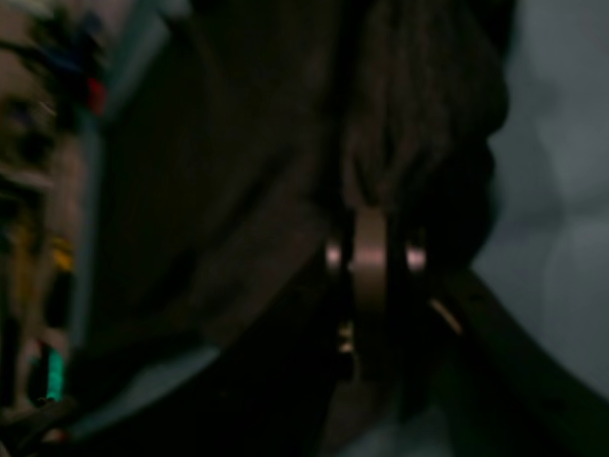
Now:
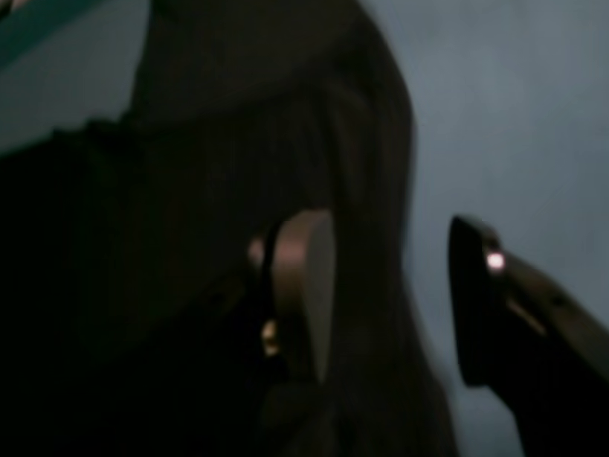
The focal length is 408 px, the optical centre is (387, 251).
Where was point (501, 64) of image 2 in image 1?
out of view
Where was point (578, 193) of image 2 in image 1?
out of view
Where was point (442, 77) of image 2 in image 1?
out of view
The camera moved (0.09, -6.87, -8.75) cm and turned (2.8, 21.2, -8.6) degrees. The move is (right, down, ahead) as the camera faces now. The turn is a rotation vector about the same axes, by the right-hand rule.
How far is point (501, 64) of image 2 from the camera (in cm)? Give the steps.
Same point in image 1: out of view, so can't triangulate
Estimated depth ~ 24.8 cm
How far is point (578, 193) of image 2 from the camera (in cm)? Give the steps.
Same point in image 1: out of view, so can't triangulate
Estimated depth ~ 21.7 cm
